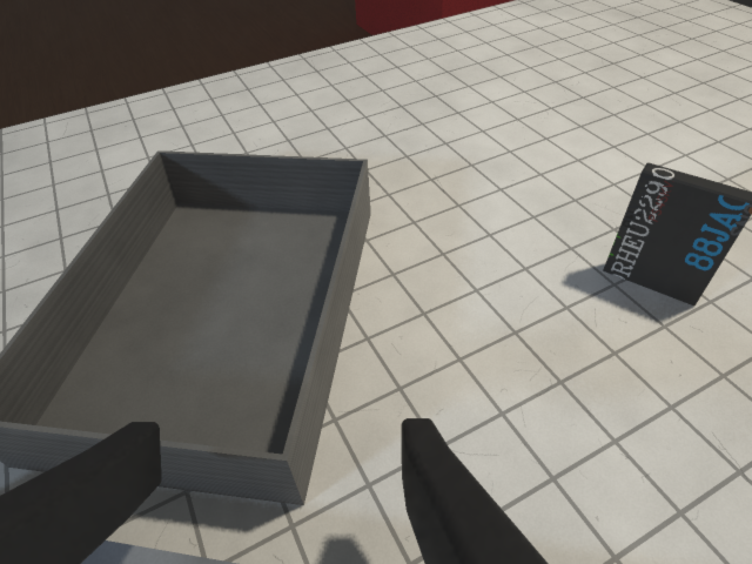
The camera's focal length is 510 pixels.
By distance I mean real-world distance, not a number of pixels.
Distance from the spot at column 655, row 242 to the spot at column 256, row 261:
0.19 metres
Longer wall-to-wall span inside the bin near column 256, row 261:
0.16 metres
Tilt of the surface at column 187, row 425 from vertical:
90 degrees
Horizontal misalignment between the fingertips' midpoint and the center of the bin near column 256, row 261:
0.10 metres
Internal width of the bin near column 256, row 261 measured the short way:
0.11 metres
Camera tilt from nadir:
44 degrees
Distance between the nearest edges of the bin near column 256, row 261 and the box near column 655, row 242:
0.12 metres
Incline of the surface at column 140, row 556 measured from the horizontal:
0 degrees
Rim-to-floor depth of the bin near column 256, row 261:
0.03 metres
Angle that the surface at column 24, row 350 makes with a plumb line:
0 degrees
